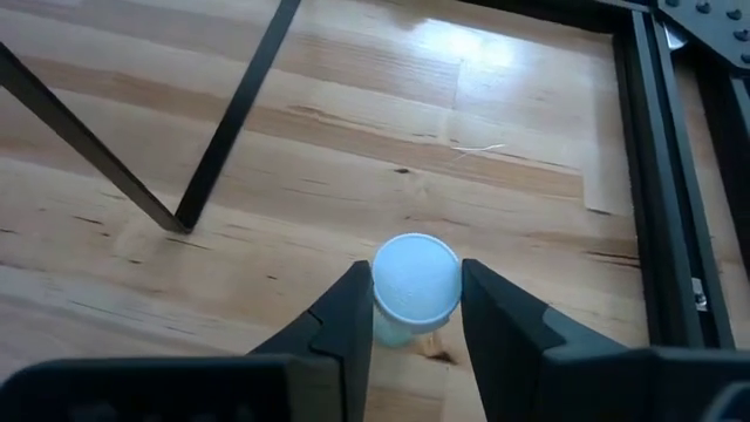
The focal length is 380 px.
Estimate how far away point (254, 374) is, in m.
0.034
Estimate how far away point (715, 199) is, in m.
0.192
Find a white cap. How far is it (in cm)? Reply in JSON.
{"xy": [415, 264], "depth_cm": 10.5}
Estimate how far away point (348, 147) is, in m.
0.197
